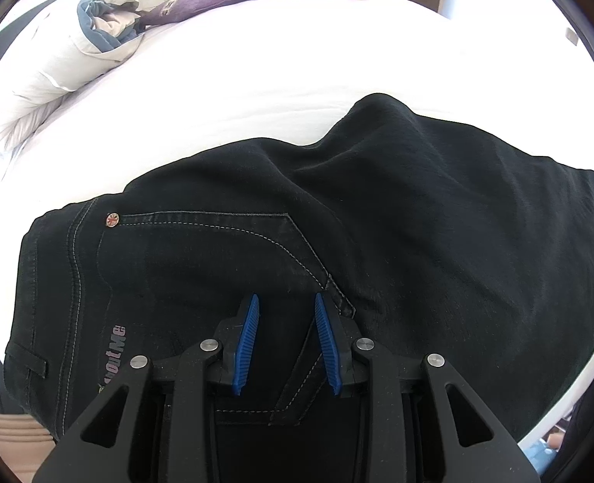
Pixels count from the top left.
- Relative to the camera, is pixel (183, 196) farther off than pixel (434, 343)?
- yes
- Any idea how far pixel (193, 136) is from pixel (297, 309)? Reply in plain English.
- About 21 cm, straight-line.
- Tell me how far into the scene pixel (297, 309) sits, measured from the camera. Reply in plain English.
- About 13 cm.
